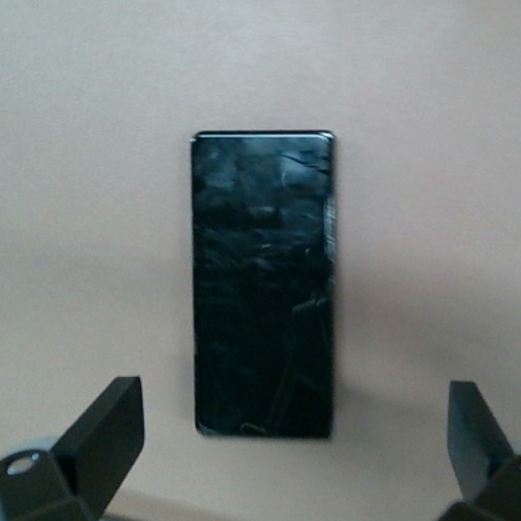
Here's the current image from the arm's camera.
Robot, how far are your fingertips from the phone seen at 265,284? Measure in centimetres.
Approximately 10.2 cm.
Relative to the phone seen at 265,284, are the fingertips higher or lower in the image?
Lower.
